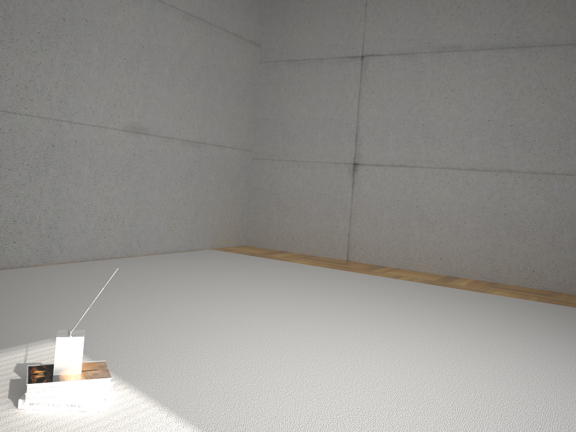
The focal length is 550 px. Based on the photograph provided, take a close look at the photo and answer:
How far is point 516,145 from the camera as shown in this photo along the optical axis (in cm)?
530

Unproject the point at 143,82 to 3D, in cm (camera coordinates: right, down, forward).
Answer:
(-139, -128, 522)

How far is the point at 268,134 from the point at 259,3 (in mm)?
1641

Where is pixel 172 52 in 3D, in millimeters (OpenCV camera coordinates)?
(-1172, -1658, 5513)

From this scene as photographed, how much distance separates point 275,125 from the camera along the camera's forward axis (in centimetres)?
671

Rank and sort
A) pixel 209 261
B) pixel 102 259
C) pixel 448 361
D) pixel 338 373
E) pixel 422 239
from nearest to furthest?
1. pixel 338 373
2. pixel 448 361
3. pixel 102 259
4. pixel 209 261
5. pixel 422 239

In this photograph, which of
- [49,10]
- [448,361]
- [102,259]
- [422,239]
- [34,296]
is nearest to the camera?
[448,361]

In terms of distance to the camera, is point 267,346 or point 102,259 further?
point 102,259

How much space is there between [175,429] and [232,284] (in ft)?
8.26

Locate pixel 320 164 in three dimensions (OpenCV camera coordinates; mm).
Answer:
(382, -601, 6399)

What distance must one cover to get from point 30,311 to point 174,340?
3.02ft

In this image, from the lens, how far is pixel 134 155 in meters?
5.23

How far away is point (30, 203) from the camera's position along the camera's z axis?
4.37 metres

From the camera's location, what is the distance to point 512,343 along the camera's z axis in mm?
3185

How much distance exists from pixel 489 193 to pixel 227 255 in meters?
2.76

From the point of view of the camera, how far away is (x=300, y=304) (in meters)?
3.78

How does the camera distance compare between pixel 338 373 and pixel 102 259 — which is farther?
pixel 102 259

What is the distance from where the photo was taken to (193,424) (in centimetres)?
186

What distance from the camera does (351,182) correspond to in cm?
620

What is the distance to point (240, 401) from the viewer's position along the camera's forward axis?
81.9 inches

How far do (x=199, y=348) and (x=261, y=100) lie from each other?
463cm

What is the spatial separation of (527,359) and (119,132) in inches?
151

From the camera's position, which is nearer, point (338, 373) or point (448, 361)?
point (338, 373)
